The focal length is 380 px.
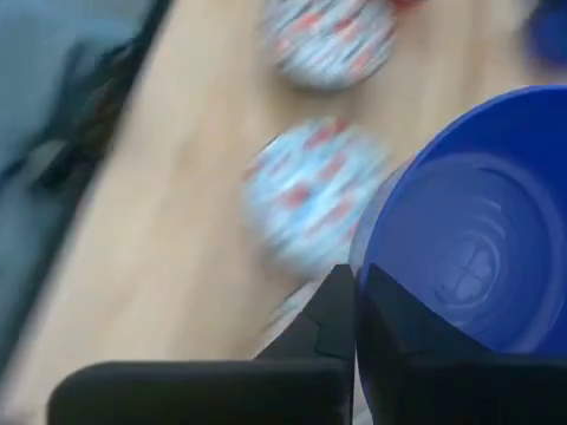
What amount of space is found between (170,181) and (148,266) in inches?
3.00

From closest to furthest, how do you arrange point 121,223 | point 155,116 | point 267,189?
point 267,189, point 121,223, point 155,116

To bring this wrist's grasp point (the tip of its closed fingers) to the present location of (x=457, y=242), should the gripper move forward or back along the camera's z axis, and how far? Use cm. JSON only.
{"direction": "forward", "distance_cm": 2.7}

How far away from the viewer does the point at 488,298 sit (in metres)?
0.138

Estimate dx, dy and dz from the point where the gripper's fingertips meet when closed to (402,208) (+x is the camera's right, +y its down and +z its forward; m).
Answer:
(0.020, -0.021, 0.021)

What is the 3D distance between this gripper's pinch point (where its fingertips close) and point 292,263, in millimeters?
188

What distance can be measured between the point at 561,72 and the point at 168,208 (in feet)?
1.477

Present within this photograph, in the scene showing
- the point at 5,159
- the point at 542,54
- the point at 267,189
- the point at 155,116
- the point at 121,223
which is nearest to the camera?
the point at 267,189

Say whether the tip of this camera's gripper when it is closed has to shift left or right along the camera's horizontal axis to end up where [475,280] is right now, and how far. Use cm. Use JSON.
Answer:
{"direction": "right", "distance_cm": 5.1}

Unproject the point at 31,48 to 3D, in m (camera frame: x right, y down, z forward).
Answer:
(-0.312, -0.204, 0.505)

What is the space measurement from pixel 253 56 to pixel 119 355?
0.983 feet

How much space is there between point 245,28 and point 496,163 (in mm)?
341

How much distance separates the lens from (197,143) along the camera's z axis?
36.1 centimetres

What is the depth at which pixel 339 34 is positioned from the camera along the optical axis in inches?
15.15

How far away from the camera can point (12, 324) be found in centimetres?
30.6

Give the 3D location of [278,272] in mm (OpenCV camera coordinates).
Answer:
(-4, 52, 335)

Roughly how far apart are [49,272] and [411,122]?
0.356 metres

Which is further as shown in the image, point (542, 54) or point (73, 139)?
point (542, 54)

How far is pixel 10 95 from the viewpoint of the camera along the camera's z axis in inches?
19.55

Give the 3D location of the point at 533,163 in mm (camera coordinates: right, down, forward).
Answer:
(90, -18, 130)

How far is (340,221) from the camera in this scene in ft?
0.994

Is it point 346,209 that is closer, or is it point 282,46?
point 346,209

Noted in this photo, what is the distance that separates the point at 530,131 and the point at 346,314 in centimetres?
9.7

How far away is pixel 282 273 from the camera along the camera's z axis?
33.5cm

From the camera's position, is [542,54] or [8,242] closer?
[8,242]

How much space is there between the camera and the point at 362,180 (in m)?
0.318

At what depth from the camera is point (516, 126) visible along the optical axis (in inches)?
4.67
